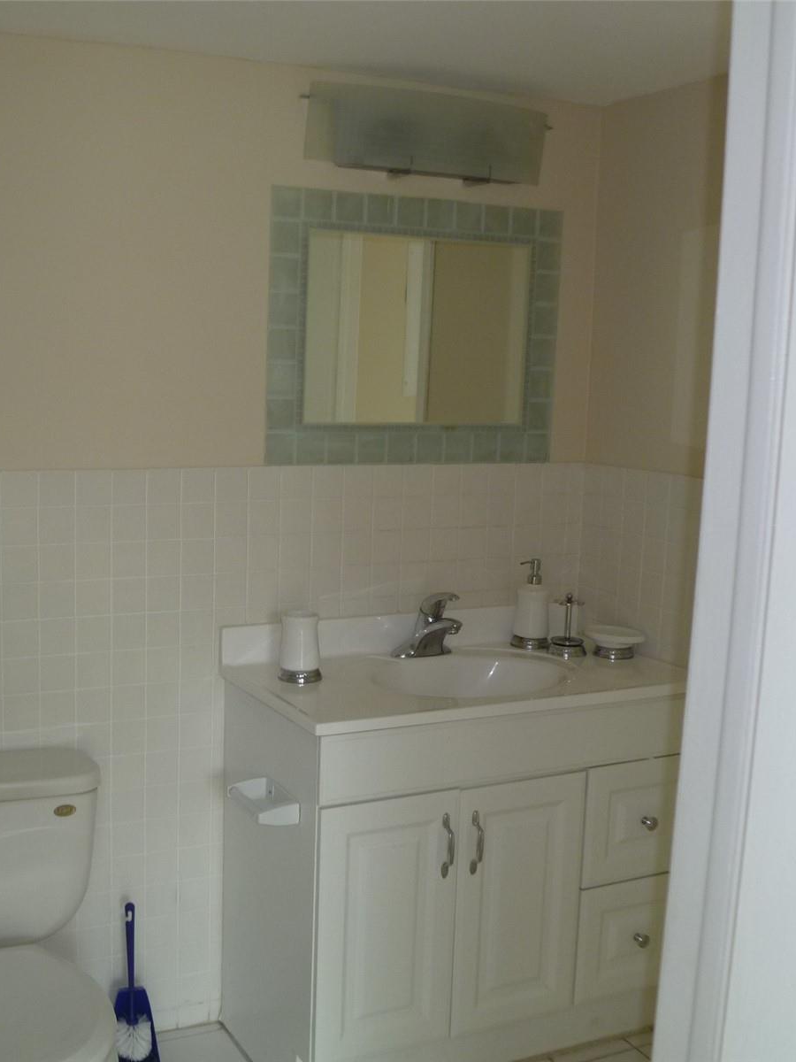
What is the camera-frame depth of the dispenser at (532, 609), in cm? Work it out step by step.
Edges: (537, 558), (528, 649)
True size across the line of sight ~ 21.7 cm
Size in pixels = sqrt((537 - 528)**2 + (649 - 558)**2) = 91 px
Focal length ~ 1140 px
Depth = focal length * true size / size in pixels = 1140 * 21.7 / 91 = 271.8 cm
